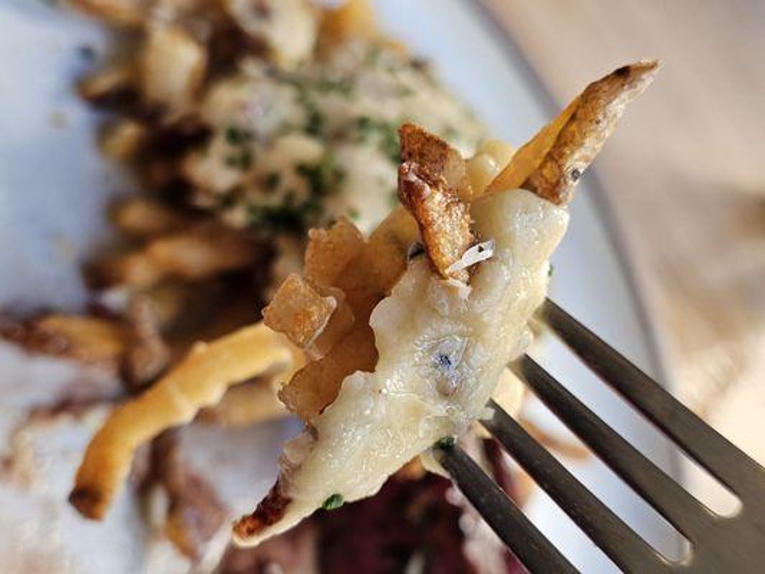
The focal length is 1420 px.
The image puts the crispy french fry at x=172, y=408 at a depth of 8.2 in.
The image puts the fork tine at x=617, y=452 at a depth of 6.9 in.
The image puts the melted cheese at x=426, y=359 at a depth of 6.5 in.
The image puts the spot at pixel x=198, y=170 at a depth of 9.7 in.
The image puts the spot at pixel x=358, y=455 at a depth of 6.5 in.
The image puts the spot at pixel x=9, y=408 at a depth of 9.1 in.
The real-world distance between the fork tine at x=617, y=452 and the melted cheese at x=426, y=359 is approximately 1.1 in.
